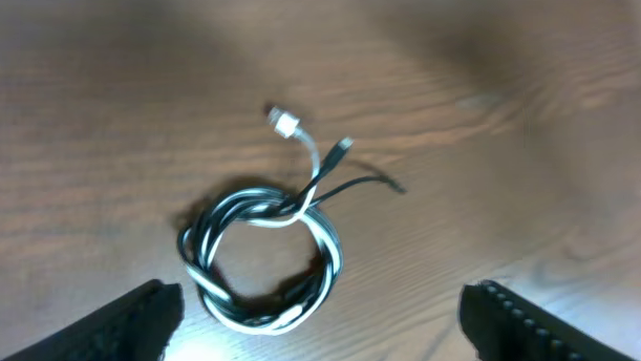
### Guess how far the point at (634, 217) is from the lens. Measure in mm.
Around 571 millimetres.

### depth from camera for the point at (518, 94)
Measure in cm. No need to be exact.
Around 47 centimetres.

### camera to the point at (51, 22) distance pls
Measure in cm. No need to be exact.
Around 24 centimetres.

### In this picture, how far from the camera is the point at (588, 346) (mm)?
Around 63 millimetres.

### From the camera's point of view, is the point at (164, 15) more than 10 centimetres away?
Yes.

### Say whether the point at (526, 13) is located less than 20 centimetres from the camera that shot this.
No.

